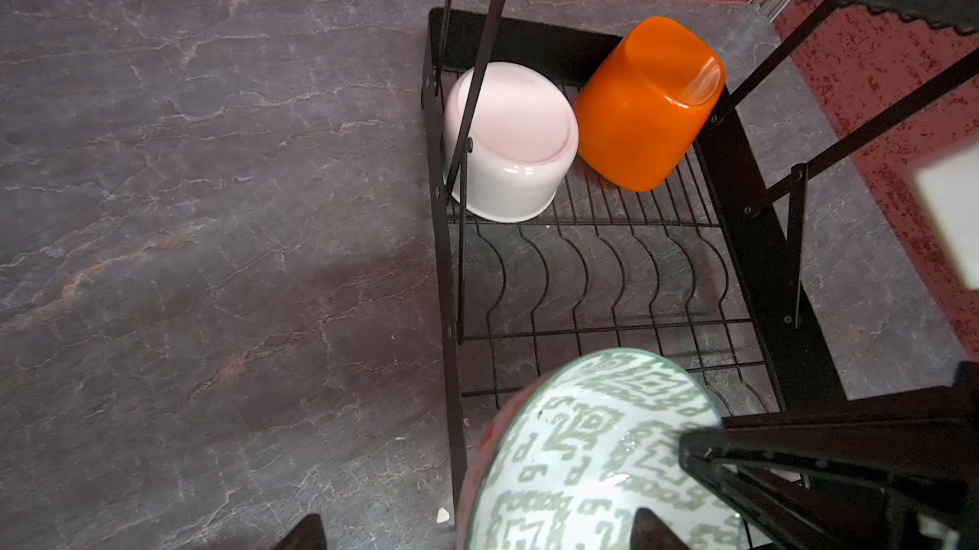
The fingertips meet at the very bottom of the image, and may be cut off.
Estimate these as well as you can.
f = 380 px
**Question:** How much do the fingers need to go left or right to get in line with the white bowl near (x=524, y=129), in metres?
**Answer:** right 0.037

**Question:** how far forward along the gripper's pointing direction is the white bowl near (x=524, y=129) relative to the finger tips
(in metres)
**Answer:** 0.236

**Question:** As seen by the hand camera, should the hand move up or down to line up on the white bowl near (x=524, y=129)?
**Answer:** up

